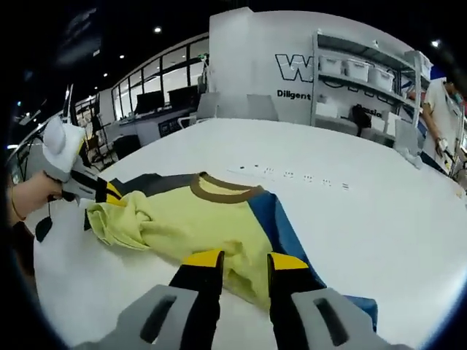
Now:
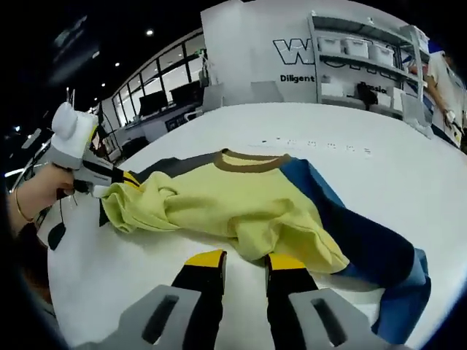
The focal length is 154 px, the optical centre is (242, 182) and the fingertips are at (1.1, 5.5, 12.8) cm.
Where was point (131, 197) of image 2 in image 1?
[111, 216]
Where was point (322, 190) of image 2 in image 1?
[281, 230]
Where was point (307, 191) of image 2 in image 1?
[268, 230]
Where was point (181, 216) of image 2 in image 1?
[153, 239]
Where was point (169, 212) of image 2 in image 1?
[144, 234]
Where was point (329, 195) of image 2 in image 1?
[287, 235]
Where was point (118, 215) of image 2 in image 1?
[100, 228]
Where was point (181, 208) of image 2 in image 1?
[154, 232]
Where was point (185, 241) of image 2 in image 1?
[159, 260]
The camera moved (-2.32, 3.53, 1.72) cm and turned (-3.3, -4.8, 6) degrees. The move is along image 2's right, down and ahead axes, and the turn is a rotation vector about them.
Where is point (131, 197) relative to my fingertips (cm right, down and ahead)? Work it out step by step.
Match in image 1: (111, 216)
Lens distortion: too large to triangulate
Depth by eye ≈ 13.6 cm
Right of the camera ≈ -12.0 cm
Down from the camera ≈ 1.6 cm
Offset = (right, down, depth) − fingertips = (-12.0, 1.6, 13.6) − (1.1, 5.5, 12.8) = (-13.1, -3.9, 0.8) cm
Between the fingers? no
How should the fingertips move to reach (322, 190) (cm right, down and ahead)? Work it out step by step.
Match in image 1: (281, 230)
Lens distortion: too large to triangulate
Depth by eye ≈ 14.7 cm
Right of the camera ≈ 8.5 cm
Down from the camera ≈ 0.9 cm
Offset = (right, down, depth) − fingertips = (8.5, 0.9, 14.7) − (1.1, 5.5, 12.8) = (7.4, -4.6, 1.9) cm
Between the fingers? no
